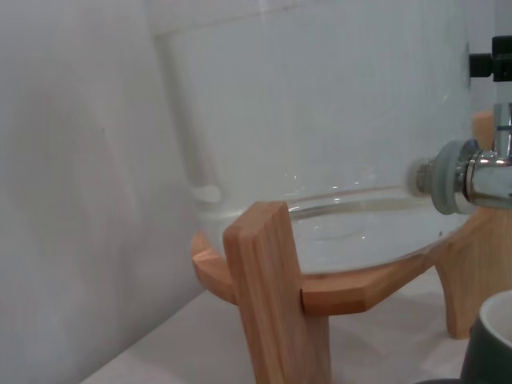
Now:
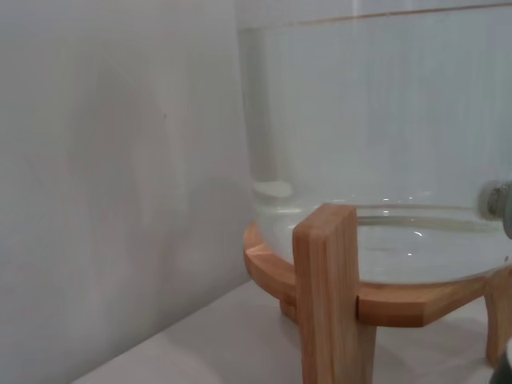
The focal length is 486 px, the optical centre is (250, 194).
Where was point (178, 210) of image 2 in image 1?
[130, 223]
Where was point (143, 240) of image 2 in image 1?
[97, 259]
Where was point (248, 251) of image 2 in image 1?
[195, 257]
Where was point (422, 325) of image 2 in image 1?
[365, 309]
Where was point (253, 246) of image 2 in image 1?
[199, 251]
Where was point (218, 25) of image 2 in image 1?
[146, 31]
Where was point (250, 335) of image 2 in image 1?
[217, 340]
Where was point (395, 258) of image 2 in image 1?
[337, 245]
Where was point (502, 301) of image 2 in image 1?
[452, 272]
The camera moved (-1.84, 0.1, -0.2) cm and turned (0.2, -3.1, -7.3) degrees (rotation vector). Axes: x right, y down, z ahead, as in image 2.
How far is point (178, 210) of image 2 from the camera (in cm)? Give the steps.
Match in image 1: (130, 223)
Lens distortion: small
With the camera's turn undone = (130, 223) rotated by (-0.2, 3.1, 7.3) degrees = (155, 211)
Disparity in x = 155 - 178 = -23 px
Pixels from centre = 155 - 250 = -95 px
Depth = (focal length × move right - pixels from centre × move ahead) / disparity = (486 × (-1.84) - (-95) × (-0.2)) / (-23) = (-894.24 - 19) / (-23) = -913.24 / (-23) = 39.7 cm
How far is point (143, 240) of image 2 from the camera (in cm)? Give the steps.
Match in image 1: (97, 259)
Lens distortion: small
With the camera's turn undone = (97, 259) rotated by (-0.2, 3.1, 7.3) degrees = (118, 242)
Disparity in x = 118 - 143 = -25 px
Pixels from centre = 118 - 250 = -132 px
Depth = (focal length × move right - pixels from centre × move ahead) / disparity = (486 × (-1.84) - (-132) × (-0.2)) / (-25) = (-894.24 - 26.4) / (-25) = -920.64 / (-25) = 36.8 cm
